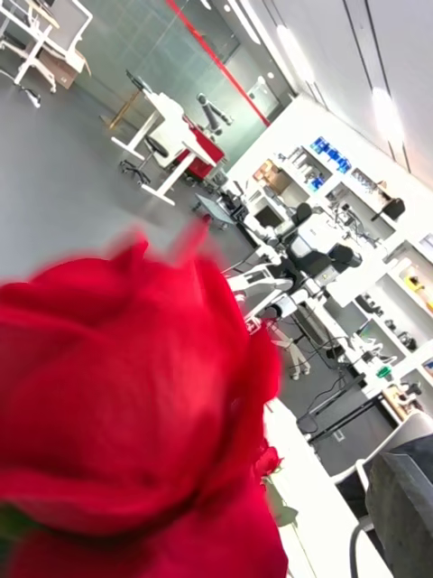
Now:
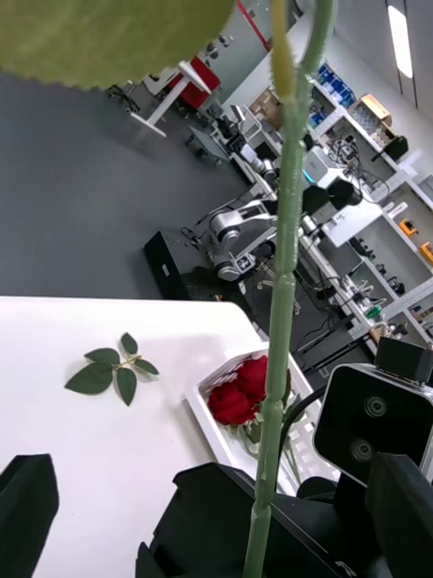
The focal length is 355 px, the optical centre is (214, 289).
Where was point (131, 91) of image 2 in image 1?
[142, 166]
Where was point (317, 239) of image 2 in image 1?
[323, 299]
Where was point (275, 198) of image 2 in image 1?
[279, 262]
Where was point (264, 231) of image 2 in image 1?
[269, 294]
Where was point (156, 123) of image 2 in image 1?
[165, 193]
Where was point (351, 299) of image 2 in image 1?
[360, 358]
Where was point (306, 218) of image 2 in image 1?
[309, 281]
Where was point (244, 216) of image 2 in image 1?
[249, 280]
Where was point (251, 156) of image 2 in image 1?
[253, 226]
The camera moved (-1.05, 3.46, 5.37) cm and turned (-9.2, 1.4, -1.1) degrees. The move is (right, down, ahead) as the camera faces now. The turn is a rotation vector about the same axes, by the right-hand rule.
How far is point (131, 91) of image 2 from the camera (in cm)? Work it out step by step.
Match in image 1: (142, 166)
Lens distortion: small
Corrected for the turn = (142, 166) rotated by (9.2, -1.4, 1.1) degrees = (130, 95)
Shift in y = 95 - 91 = 4 px, too small to triangulate
Depth ≈ 430.1 cm
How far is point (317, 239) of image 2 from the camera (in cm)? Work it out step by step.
Match in image 1: (323, 299)
Lens distortion: small
Corrected for the turn = (323, 299) rotated by (9.2, -1.4, 1.1) degrees = (315, 244)
Shift in y = 244 - 239 = 5 px, too small to triangulate
Depth ≈ 307.4 cm
